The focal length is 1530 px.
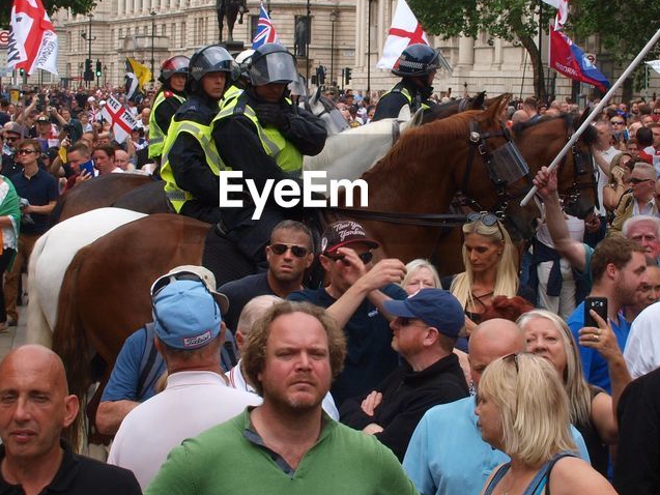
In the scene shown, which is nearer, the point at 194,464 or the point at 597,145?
the point at 194,464

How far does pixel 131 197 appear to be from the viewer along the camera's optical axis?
10257 mm

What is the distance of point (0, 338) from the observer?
15.1 meters

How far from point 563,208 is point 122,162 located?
819 centimetres

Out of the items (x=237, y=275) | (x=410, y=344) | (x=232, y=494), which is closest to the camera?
(x=232, y=494)

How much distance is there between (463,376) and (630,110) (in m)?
25.8

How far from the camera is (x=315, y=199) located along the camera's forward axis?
8.73 metres

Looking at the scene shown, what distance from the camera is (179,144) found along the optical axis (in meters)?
8.61

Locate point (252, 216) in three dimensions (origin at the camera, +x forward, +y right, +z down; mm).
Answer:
(8136, -410, -162)

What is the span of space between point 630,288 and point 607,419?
1264mm

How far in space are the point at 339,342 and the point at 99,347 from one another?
14.0 feet

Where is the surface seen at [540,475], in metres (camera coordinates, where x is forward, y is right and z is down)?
(4.39, 0.60, 0.65)

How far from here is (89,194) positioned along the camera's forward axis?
461 inches

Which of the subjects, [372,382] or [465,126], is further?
[465,126]

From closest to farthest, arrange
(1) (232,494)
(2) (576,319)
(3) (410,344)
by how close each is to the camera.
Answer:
(1) (232,494) → (3) (410,344) → (2) (576,319)

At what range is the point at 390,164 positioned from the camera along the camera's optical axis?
9.26 m

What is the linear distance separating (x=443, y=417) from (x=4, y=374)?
5.16ft

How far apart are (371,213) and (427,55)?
3.26 m

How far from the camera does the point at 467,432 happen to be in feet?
16.2

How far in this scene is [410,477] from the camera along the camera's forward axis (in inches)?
190

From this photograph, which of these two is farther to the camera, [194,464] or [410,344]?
[410,344]

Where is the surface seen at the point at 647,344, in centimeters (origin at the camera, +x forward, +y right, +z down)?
(597, 124, 38)

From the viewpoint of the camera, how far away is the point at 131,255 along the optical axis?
27.4 ft
